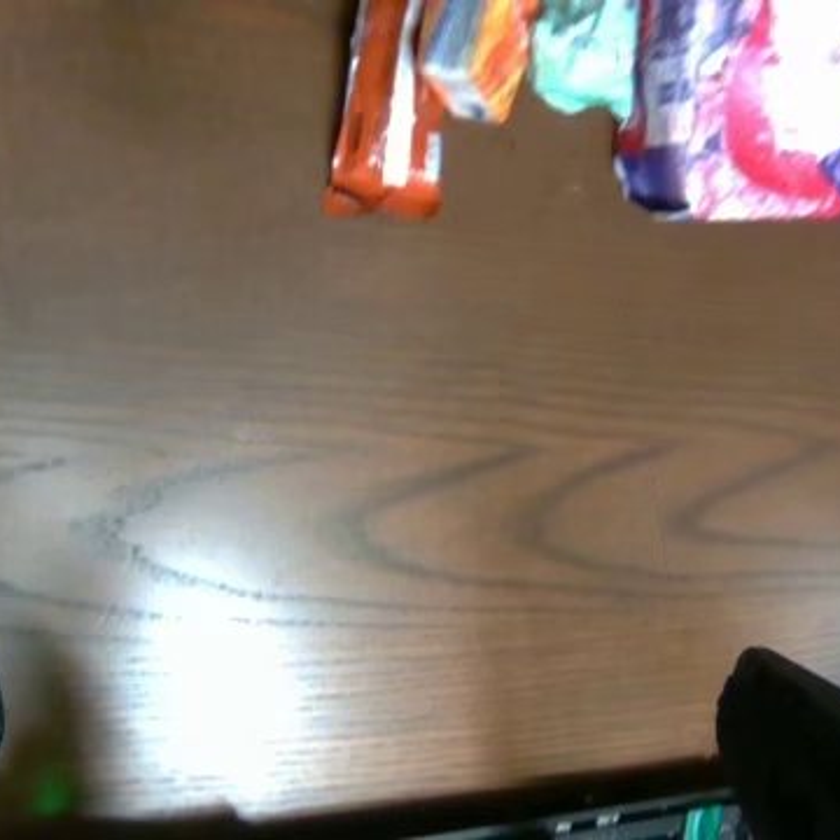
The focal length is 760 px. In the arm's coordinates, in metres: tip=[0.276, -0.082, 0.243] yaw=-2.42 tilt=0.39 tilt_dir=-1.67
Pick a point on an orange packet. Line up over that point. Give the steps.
Orange packet: at (388, 148)
Where the gripper would land: (187, 389)
Gap right in the image ≈ 0.081 m
Gap up in the image ≈ 0.102 m
Image right, in the arm's axes = (cos(yaw), sin(yaw)) = (cos(-2.42), sin(-2.42)) = (-0.751, -0.661)
Image up, in the arm's axes = (-sin(yaw), cos(yaw)) = (0.661, -0.751)
Move = gap right * image right + gap up * image up = 0.081 * (-0.751, -0.661) + 0.102 * (0.661, -0.751) = (0.007, -0.130) m
Target = tip + move = (0.276, -0.082) + (0.007, -0.130) = (0.283, -0.212) m
Length of the move = sqrt(0.007^2 + (-0.130)^2) = 0.130 m
Lined up to begin with (within 0.02 m)? 0.130 >= 0.02, so no
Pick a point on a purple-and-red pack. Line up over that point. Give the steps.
Purple-and-red pack: at (766, 129)
Where the gripper would land: (187, 389)
Gap right in the image ≈ 0.234 m
Gap up in the image ≈ 0.112 m
Image right, in the arm's axes = (cos(yaw), sin(yaw)) = (cos(-2.42), sin(-2.42)) = (-0.751, -0.661)
Image up, in the arm's axes = (-sin(yaw), cos(yaw)) = (0.661, -0.751)
Move = gap right * image right + gap up * image up = 0.234 * (-0.751, -0.661) + 0.112 * (0.661, -0.751) = (-0.102, -0.239) m
Target = tip + move = (0.276, -0.082) + (-0.102, -0.239) = (0.174, -0.321) m
Length of the move = sqrt((-0.102)^2 + (-0.239)^2) = 0.260 m
Lined up to begin with (within 0.02 m)? 0.260 >= 0.02, so no
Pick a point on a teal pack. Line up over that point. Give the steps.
Teal pack: at (586, 33)
Where the gripper would land: (187, 389)
Gap right in the image ≈ 0.155 m
Gap up in the image ≈ 0.146 m
Image right, in the arm's axes = (cos(yaw), sin(yaw)) = (cos(-2.42), sin(-2.42)) = (-0.751, -0.661)
Image up, in the arm's axes = (-sin(yaw), cos(yaw)) = (0.661, -0.751)
Move = gap right * image right + gap up * image up = 0.155 * (-0.751, -0.661) + 0.146 * (0.661, -0.751) = (-0.020, -0.212) m
Target = tip + move = (0.276, -0.082) + (-0.020, -0.212) = (0.256, -0.294) m
Length of the move = sqrt((-0.020)^2 + (-0.212)^2) = 0.213 m
Lined up to begin with (within 0.02 m)? 0.213 >= 0.02, so no
